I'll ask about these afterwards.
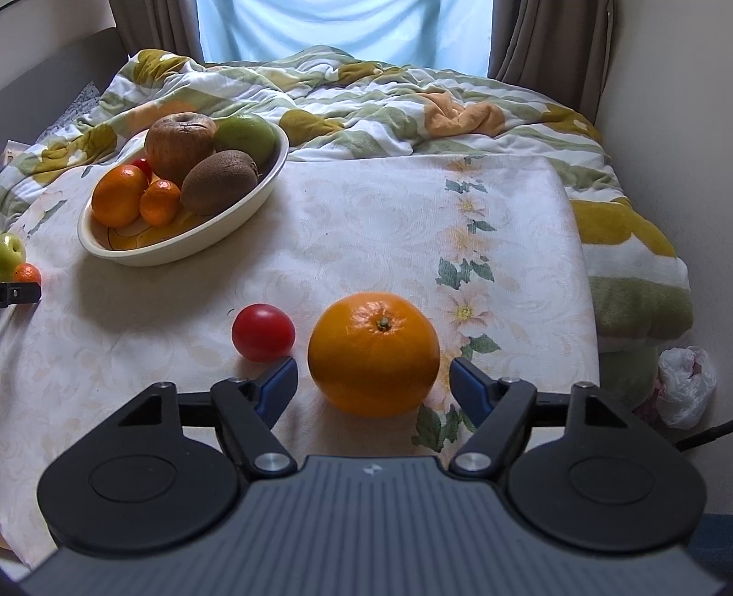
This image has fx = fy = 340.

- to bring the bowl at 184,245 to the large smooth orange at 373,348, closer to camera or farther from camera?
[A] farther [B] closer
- B
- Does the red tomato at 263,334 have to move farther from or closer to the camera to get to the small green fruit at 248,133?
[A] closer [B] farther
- B
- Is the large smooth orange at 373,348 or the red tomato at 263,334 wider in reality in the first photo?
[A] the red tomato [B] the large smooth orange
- B
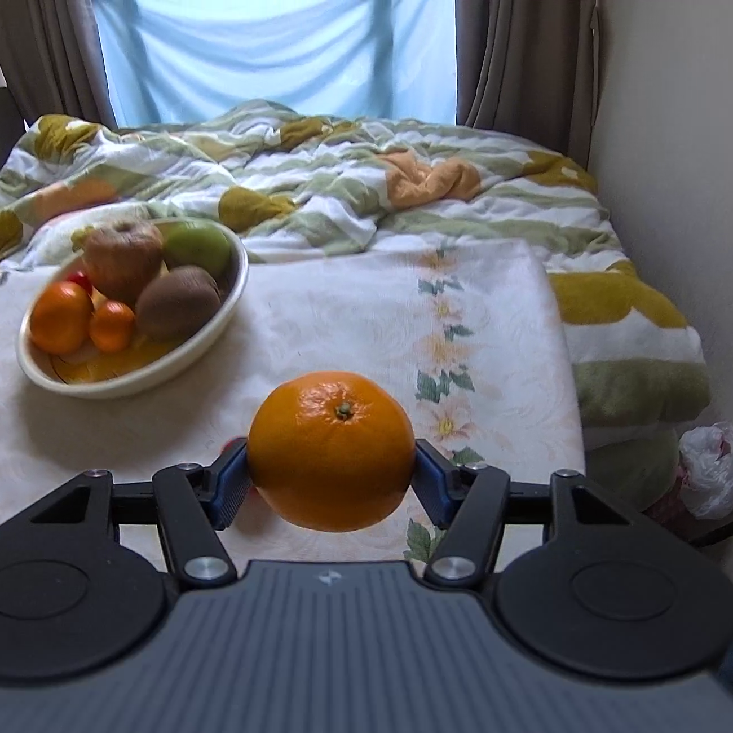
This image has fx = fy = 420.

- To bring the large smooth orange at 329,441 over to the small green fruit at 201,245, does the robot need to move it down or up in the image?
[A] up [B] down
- A
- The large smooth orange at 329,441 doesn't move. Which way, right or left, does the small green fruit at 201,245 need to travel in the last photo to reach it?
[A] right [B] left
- A
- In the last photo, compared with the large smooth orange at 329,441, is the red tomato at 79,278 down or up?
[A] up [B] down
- A
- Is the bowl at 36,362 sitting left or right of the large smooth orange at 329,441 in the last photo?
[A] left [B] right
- A
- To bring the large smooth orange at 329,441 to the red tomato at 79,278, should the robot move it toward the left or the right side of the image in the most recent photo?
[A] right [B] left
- B
